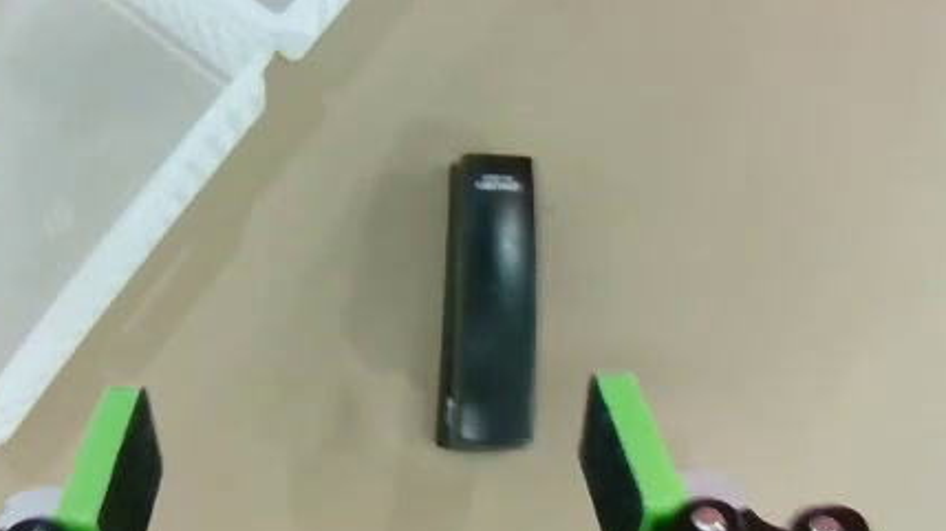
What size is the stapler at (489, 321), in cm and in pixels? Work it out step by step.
Physical size ≈ 11.1 cm
Endpoints: (483, 451), (498, 154)
Size in the image = √((498 - 483)² + (451 - 154)²) = 297 px
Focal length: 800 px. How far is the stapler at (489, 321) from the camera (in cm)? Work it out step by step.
Depth = focal length × physical size / size in the image = 800 × 11.1 / 297 = 29.9 cm
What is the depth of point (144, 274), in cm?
33.3
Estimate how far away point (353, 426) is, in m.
0.32
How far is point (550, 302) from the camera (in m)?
0.33
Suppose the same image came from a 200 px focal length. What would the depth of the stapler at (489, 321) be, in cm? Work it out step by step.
Depth = focal length × physical size / size in the image = 200 × 11.1 / 297 = 7.5 cm
